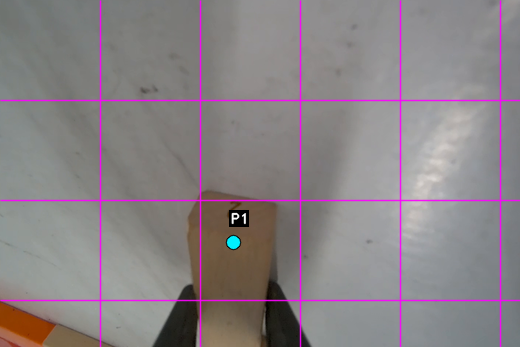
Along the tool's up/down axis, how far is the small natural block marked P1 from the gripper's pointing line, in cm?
up by 3.9 cm
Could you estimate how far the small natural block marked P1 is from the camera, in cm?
about 6.7 cm
